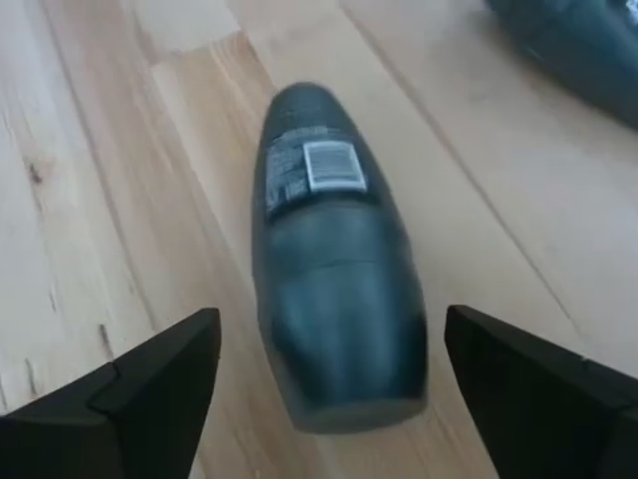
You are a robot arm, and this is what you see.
Query: Compute the depth of the spot at pixel [116, 373] in camera coordinates. (in cm)
Result: 6.8 centimetres
Query: Estimate the camera's range to the spot at pixel [138, 216]. (in cm)
Result: 15.3 centimetres
Query: Tell me how much more distant the spot at pixel [314, 182] is than the spot at pixel [182, 397]. (in cm)
Result: 3.5 centimetres
Query: I need the actual distance from the spot at pixel [314, 182] to the spot at pixel [326, 365], not the on-screen one. (in cm)
Result: 4.6 centimetres
Query: Find the distance between the spot at pixel [342, 306] and the camera. (in cm)
Result: 9.9 centimetres
Query: Of the two, the spot at pixel [326, 365] and the spot at pixel [588, 261], which one is farther back?
Result: the spot at pixel [588, 261]
